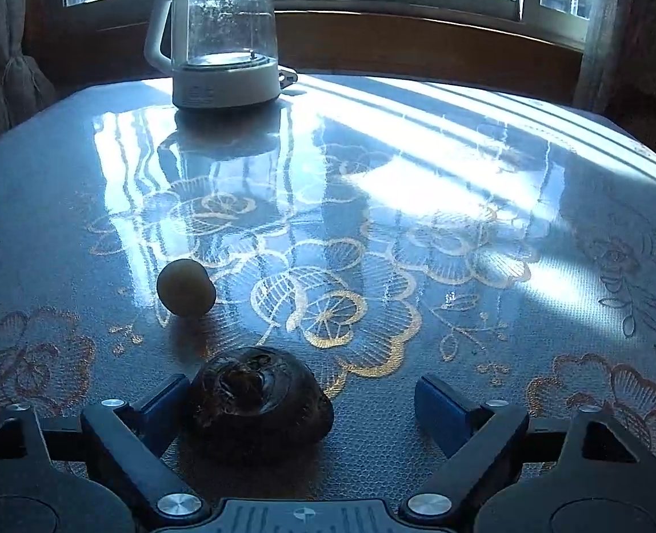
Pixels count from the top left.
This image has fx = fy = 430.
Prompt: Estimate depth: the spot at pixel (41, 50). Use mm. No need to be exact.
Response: 929 mm.

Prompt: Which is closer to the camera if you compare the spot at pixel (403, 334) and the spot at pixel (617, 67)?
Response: The spot at pixel (403, 334).

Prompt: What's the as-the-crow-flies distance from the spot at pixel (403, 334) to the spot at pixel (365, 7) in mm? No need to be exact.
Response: 1009 mm.

